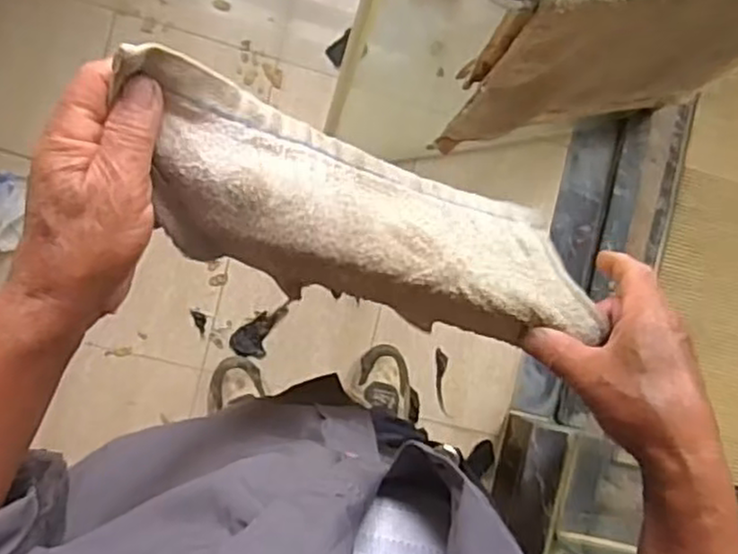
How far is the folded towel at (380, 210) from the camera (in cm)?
46.7
